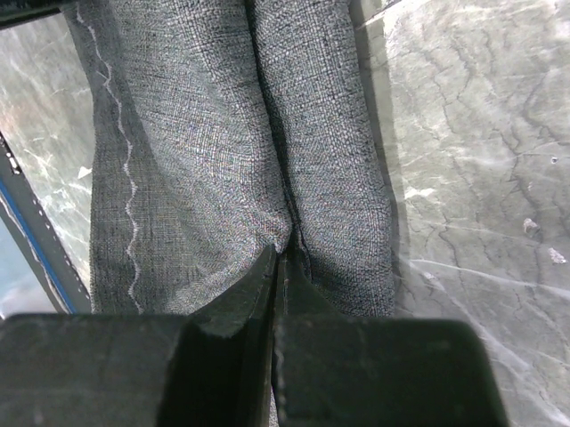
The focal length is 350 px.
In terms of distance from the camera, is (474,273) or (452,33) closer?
(452,33)

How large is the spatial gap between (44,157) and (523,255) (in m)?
0.314

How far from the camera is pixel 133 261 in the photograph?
7.68 inches

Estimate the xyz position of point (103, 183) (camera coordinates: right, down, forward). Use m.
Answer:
(-0.102, -0.015, 0.189)

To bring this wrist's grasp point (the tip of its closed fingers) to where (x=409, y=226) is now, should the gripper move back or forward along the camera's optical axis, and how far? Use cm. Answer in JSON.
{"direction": "back", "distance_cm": 3.1}

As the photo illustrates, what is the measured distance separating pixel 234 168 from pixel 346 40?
5.8 centimetres

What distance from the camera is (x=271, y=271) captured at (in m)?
0.111

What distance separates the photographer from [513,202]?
0.319 ft

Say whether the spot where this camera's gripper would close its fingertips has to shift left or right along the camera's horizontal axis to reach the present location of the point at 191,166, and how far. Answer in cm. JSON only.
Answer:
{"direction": "left", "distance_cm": 3.8}

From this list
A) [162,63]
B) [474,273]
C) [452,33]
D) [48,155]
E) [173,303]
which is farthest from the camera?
[48,155]

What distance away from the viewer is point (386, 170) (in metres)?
0.115

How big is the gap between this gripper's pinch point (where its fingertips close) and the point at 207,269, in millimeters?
56

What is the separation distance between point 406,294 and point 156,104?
13.1cm

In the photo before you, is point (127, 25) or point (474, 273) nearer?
point (474, 273)

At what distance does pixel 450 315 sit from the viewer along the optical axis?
12.3 centimetres

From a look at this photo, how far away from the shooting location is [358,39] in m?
0.104

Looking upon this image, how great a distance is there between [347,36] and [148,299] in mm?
172

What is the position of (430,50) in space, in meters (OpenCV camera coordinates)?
(0.038, -0.044, 0.094)

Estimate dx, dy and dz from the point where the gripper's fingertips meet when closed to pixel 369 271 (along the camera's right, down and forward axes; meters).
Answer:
(0.033, 0.003, -0.022)

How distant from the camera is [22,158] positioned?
29.6 cm

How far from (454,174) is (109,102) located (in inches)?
6.55

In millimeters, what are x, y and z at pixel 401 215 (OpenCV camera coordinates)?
(37, 1, 119)

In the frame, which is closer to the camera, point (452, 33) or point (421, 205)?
point (452, 33)

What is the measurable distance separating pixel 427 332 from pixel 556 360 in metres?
0.109

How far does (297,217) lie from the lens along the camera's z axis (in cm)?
13.5

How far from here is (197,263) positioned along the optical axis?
0.190 meters

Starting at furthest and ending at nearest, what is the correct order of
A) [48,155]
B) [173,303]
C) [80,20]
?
[48,155] → [173,303] → [80,20]
